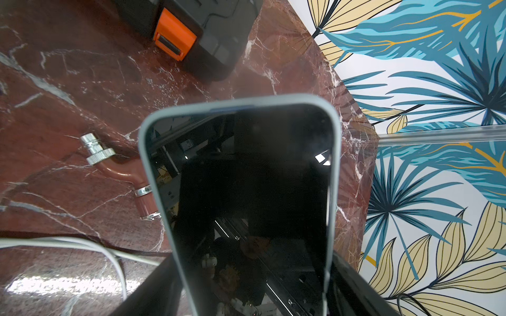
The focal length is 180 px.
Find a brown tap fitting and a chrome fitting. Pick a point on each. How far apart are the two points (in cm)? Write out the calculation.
Brown tap fitting: pixel (127, 171), depth ≈ 19.2 cm
Chrome fitting: pixel (101, 153), depth ≈ 17.9 cm
Difference in the image plane ≈ 2.6 cm
Depth difference = 19.2 − 17.9 = 1.3 cm
Total distance = √(difference in the image plane² + depth difference²) = √(2.6² + 1.3²) = 2.9 cm
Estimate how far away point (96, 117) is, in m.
0.19
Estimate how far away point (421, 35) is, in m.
0.38
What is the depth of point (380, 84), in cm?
52.5
